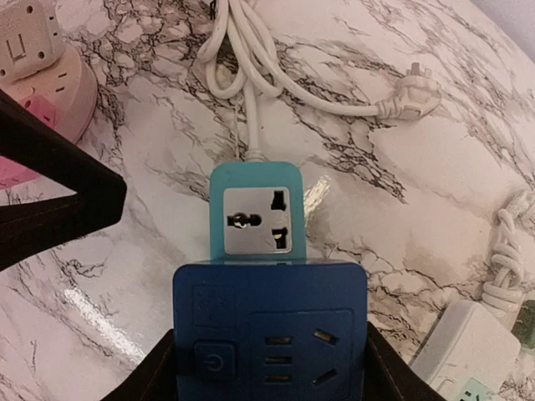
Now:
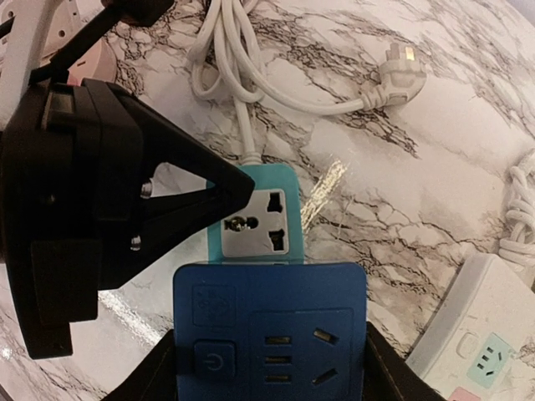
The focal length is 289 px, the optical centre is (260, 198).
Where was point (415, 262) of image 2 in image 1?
[397, 309]
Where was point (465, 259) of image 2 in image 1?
[447, 304]
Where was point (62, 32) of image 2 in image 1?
[41, 54]
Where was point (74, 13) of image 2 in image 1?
[55, 34]
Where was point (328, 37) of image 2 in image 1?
[319, 70]
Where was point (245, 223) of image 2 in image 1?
moved
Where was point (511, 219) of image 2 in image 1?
[496, 263]
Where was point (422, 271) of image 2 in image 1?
[403, 318]
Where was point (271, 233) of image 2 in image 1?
moved
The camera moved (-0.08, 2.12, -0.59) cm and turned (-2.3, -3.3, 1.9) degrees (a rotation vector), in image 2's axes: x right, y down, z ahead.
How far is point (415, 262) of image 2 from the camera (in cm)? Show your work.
In image 1: (397, 309)
Lens distortion: too large to triangulate
Depth ≈ 17.2 cm
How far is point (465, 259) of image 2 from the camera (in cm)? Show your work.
In image 1: (447, 304)
Lens distortion: too large to triangulate
Depth ≈ 17.2 cm
